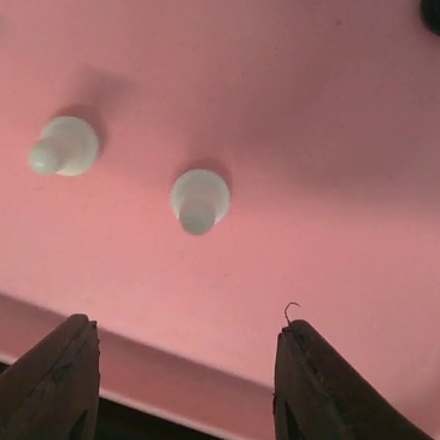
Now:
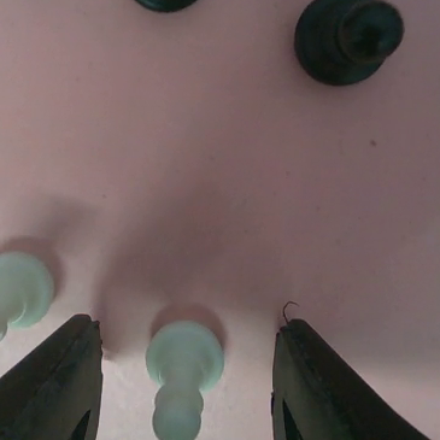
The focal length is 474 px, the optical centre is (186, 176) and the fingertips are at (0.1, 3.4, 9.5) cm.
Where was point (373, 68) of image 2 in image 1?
out of view
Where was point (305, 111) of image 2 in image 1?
out of view
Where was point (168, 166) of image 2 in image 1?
[186, 47]
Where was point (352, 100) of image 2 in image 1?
out of view
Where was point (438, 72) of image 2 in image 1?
out of view
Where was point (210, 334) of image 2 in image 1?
[220, 179]
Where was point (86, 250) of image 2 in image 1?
[124, 115]
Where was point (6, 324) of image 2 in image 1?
[65, 163]
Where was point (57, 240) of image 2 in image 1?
[102, 107]
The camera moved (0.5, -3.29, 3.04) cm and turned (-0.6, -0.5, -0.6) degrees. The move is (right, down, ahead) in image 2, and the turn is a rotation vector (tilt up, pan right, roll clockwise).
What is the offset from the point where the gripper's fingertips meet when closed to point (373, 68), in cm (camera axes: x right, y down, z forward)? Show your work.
In image 1: out of view, so can't triangulate
Depth ≈ 7.7 cm
Right of the camera = (x − centre x) × depth ÷ focal length = (373 − 186) × 7.7 ÷ 474 = 3.0 cm
Down from the camera = (y − centre y) × depth ÷ focal length = (68 − 176) × 7.7 ÷ 474 = -1.8 cm
Offset = (right, down, depth) − fingertips = (3.0, -1.8, 7.7) − (0.1, 3.4, 9.5) = (2.9, -5.2, -1.8) cm
Between the fingers? no
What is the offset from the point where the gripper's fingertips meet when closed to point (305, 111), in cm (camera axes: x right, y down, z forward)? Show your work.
In image 1: out of view, so can't triangulate
Depth ≈ 8.5 cm
Right of the camera = (x − centre x) × depth ÷ focal length = (305 − 186) × 8.5 ÷ 474 = 2.1 cm
Down from the camera = (y − centre y) × depth ÷ focal length = (111 − 176) × 8.5 ÷ 474 = -1.2 cm
Offset = (right, down, depth) − fingertips = (2.1, -1.2, 8.5) − (0.1, 3.4, 9.5) = (2.0, -4.6, -1.0) cm
Between the fingers? no
